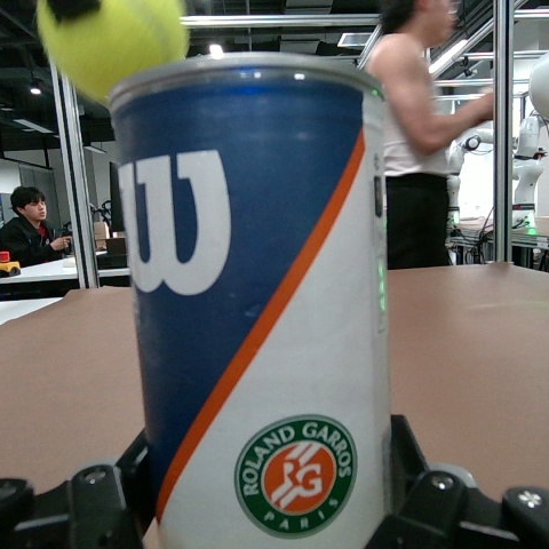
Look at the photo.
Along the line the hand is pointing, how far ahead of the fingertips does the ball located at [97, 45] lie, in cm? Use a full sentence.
Along the tool axis, the ball located at [97, 45] sits beyond the tool tip by 5.6 cm.

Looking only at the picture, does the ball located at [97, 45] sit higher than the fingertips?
Yes.

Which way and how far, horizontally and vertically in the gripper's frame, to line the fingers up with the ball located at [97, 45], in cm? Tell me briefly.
Go 8.9 cm to the left and 16.8 cm up.

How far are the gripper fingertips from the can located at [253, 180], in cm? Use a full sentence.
Measured at the fingertips, my distance to the can located at [253, 180] is 11.1 cm.

